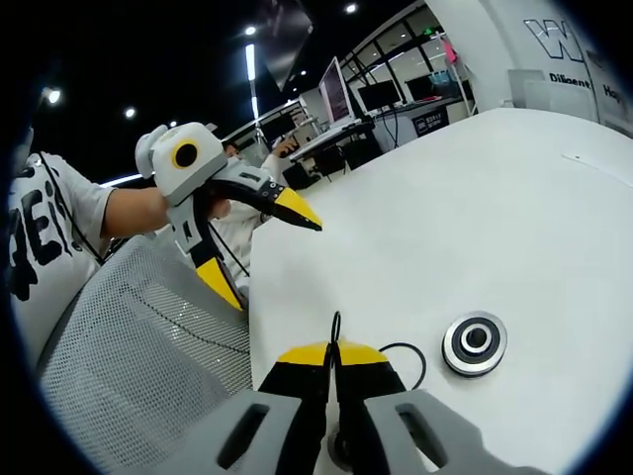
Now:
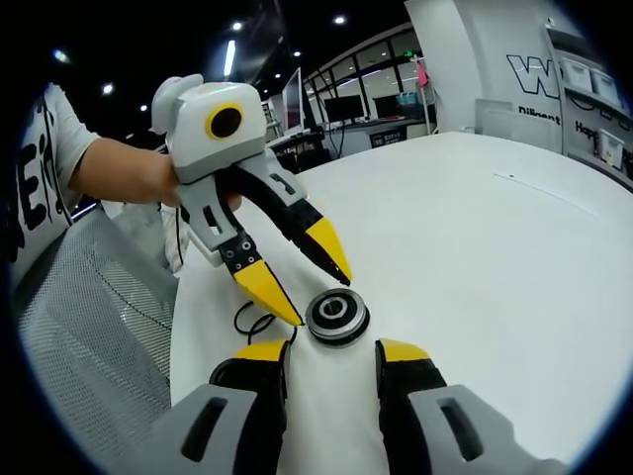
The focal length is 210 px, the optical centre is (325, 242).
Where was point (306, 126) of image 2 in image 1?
[356, 116]
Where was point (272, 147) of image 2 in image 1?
[320, 143]
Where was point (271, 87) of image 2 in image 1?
[302, 84]
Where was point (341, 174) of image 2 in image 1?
[409, 164]
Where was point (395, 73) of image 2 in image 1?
[420, 53]
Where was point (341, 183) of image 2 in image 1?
[414, 174]
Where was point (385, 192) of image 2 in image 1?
[468, 182]
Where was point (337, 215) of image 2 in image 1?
[427, 213]
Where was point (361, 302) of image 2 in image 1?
[501, 327]
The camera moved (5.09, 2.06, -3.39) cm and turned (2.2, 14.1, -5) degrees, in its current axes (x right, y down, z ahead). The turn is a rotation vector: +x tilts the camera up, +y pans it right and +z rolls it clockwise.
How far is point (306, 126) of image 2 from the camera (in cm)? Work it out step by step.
Match in image 1: (356, 116)
Lens distortion: too large to triangulate
Depth by eye ≈ 65.2 cm
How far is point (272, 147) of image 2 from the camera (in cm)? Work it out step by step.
Match in image 1: (320, 143)
Lens distortion: too large to triangulate
Depth by eye ≈ 65.3 cm
